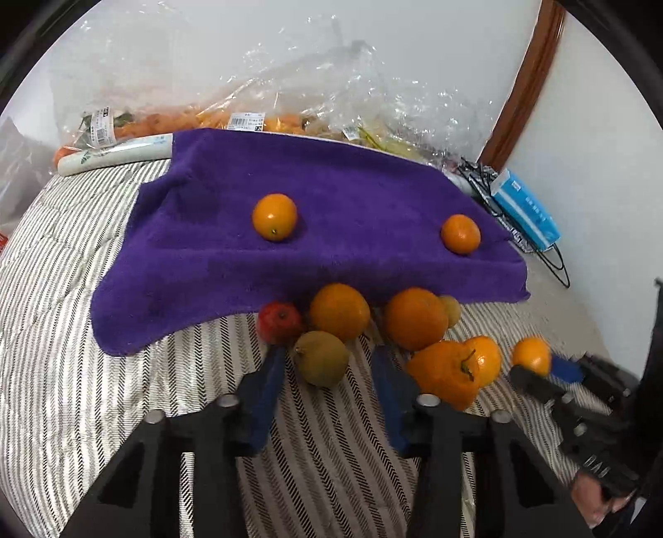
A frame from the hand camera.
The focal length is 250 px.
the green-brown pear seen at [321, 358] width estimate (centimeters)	2.7
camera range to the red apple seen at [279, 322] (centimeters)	12.6
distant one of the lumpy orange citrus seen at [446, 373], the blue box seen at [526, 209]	blue box
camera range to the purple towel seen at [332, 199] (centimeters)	24.0
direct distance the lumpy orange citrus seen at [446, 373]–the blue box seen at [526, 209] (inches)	16.4
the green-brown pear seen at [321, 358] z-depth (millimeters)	114
